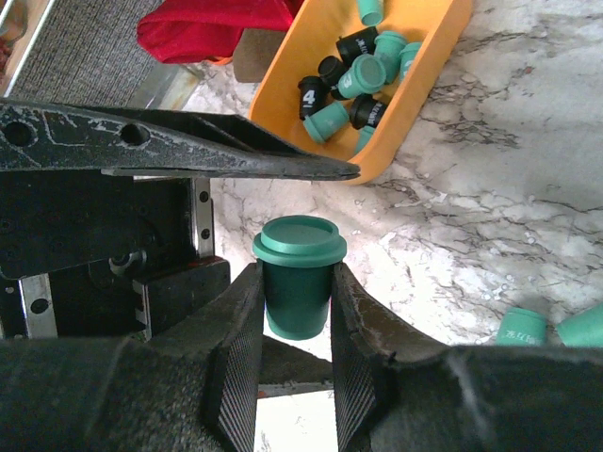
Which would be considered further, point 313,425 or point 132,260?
point 313,425

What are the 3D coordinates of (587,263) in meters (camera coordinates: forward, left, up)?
(0.257, -0.200, -0.025)

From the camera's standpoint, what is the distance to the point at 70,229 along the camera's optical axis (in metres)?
0.132

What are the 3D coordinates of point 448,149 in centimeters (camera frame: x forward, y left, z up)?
(33.3, -13.1, 7.1)

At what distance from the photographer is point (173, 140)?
4.84 inches

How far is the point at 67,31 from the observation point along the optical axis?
0.564m

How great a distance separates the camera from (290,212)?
1.366ft

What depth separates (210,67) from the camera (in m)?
0.574

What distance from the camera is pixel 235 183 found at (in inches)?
18.99

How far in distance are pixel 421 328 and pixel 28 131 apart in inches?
11.47

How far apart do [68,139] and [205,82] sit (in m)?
0.512

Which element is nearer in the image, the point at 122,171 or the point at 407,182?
the point at 122,171

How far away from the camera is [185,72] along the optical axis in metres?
0.572

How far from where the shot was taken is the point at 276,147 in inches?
6.06

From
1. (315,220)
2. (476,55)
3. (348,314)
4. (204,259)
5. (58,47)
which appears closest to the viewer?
(348,314)

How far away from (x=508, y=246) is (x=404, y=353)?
0.868ft

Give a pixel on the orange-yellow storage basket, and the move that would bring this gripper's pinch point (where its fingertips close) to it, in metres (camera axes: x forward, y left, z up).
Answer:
[400, 115], offset (0.168, -0.089, 0.115)

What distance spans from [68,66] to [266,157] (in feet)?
2.013
